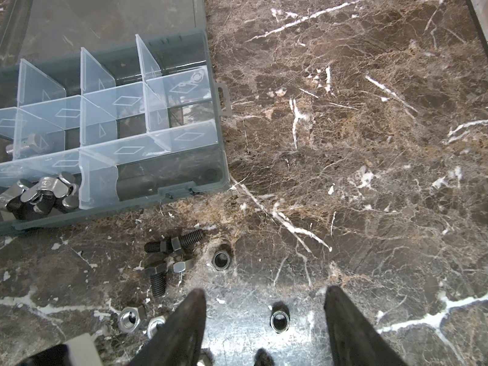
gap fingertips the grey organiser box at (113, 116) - 31.1 cm
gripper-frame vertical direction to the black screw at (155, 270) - down
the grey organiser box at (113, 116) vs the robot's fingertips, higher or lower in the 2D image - higher
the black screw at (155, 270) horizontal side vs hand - left
